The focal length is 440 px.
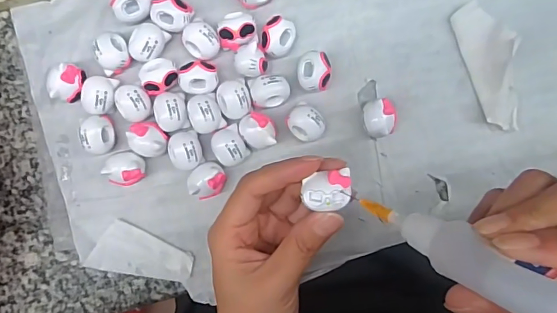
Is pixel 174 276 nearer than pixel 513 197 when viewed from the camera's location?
No

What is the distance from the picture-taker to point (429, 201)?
1.005ft

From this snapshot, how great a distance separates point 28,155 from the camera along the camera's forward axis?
1.003 ft

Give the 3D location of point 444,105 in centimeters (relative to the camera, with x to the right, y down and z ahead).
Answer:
(11.4, -3.5, 30.3)

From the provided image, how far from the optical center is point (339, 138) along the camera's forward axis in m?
0.305

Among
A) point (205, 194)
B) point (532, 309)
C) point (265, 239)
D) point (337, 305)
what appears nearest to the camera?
point (532, 309)

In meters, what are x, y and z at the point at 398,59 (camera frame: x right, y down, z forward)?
(0.082, -0.066, 0.302)

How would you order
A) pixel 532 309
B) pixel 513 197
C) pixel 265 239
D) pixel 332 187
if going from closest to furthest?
pixel 532 309
pixel 513 197
pixel 332 187
pixel 265 239

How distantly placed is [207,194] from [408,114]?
0.479 ft

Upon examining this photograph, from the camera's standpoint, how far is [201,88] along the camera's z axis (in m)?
0.289

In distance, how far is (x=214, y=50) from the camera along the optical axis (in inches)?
11.30

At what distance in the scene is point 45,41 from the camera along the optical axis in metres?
0.295

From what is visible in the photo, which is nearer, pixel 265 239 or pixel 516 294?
pixel 516 294

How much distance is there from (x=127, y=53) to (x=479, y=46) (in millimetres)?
232

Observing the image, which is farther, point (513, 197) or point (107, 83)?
point (107, 83)

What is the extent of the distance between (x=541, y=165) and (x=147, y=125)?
0.878 ft

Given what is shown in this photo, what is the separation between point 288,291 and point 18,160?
210 mm

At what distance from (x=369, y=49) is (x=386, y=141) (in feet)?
0.211

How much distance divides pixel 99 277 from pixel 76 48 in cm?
15.8

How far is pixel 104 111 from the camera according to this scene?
11.37 inches

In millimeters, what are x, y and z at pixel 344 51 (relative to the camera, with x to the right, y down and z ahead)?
(45, -72, 303)

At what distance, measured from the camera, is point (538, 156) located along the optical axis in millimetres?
303

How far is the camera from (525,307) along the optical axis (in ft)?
0.483
